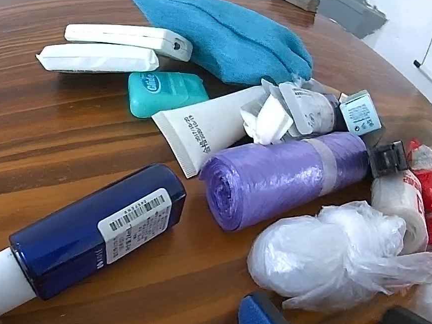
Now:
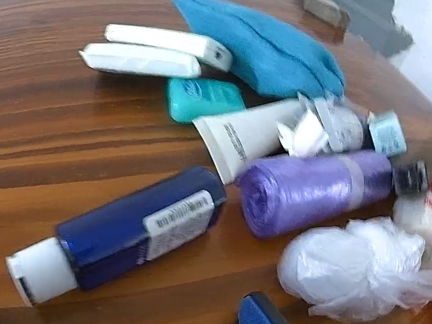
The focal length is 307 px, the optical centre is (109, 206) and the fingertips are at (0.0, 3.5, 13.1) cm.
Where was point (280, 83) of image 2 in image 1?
[245, 70]
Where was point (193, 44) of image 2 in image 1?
[150, 37]
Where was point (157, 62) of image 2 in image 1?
[114, 58]
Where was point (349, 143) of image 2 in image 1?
[319, 125]
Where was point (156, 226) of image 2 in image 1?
[110, 229]
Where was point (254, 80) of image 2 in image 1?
[218, 69]
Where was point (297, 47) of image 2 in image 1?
[260, 32]
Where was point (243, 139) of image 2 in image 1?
[206, 130]
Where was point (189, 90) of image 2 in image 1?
[149, 85]
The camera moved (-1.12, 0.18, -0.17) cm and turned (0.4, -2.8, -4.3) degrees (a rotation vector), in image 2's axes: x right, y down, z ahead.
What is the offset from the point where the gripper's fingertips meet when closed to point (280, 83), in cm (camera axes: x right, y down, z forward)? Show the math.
Same point in image 1: (245, 70)
Lens distortion: too large to triangulate
Estimated depth ≈ 17.0 cm
Right of the camera ≈ 11.4 cm
Down from the camera ≈ -8.2 cm
Offset = (right, down, depth) − fingertips = (11.4, -8.2, 17.0) − (0.0, 3.5, 13.1) = (11.4, -11.7, 3.9) cm
Between the fingers? no
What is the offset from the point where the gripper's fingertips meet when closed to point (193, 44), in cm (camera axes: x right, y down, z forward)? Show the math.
Same point in image 1: (150, 37)
Lens distortion: too large to triangulate
Estimated depth ≈ 17.7 cm
Right of the camera ≈ 5.5 cm
Down from the camera ≈ -10.7 cm
Offset = (right, down, depth) − fingertips = (5.5, -10.7, 17.7) − (0.0, 3.5, 13.1) = (5.5, -14.2, 4.6) cm
Between the fingers? no
